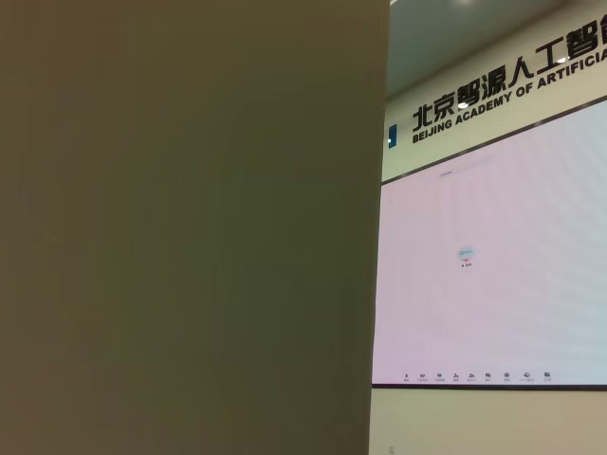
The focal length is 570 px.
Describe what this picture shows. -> A plain, dark olive-brown surface blocks the left side of the view, while a large lit screen hangs on a pale wall at the right beneath Chinese and English lettering.
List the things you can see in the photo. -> A plain olive-brown surface, a large lit screen, a pale wall, dark lettering in Chinese and English, and part of a ceiling with lights.
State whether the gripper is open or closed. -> No gripper can be clearly made out in the photo, so its state can't be told.
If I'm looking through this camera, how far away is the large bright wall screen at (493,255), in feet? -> 14.6 feet, roughly.
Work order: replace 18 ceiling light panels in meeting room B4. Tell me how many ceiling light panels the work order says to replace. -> 18 panels
